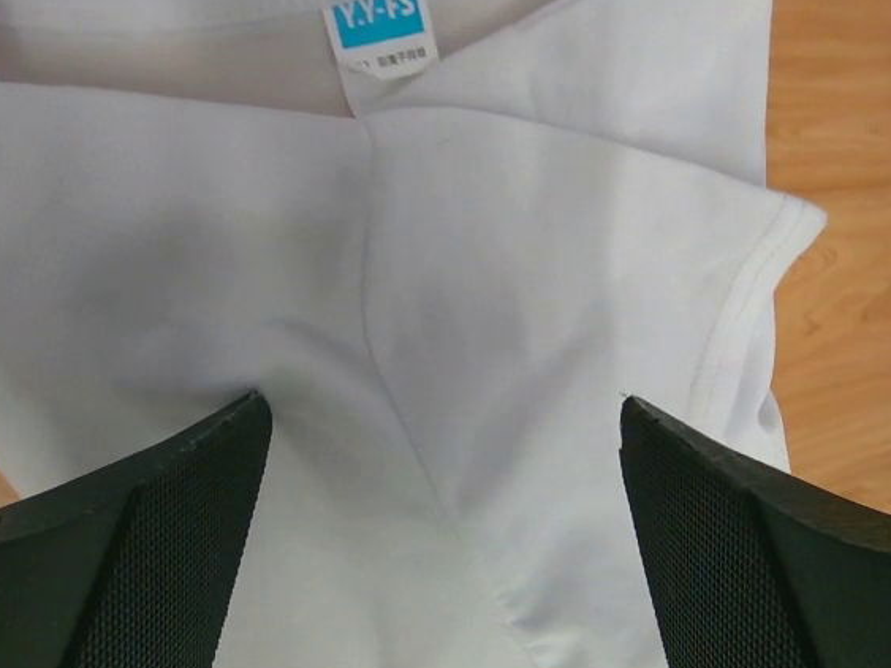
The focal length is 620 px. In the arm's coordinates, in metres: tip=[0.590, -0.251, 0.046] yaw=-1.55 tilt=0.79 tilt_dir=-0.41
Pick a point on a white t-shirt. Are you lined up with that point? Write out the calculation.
White t-shirt: at (537, 233)
Where the gripper would land if it went straight down: (409, 390)
Gap right in the image ≈ 0.038 m
Gap up in the image ≈ 0.043 m
Image right, in the arm's axes = (cos(yaw), sin(yaw)) = (cos(-1.55), sin(-1.55)) = (0.021, -1.000)
Image up, in the arm's axes = (-sin(yaw), cos(yaw)) = (1.000, 0.021)
Move = gap right * image right + gap up * image up = 0.038 * (0.021, -1.000) + 0.043 * (1.000, 0.021) = (0.044, -0.037) m
Target = tip + move = (0.590, -0.251) + (0.044, -0.037) = (0.634, -0.288) m
Distance to move = sqrt(0.044^2 + (-0.037)^2) = 0.057 m
Lined up (within 0.02 m)? 0.057 >= 0.02, so no
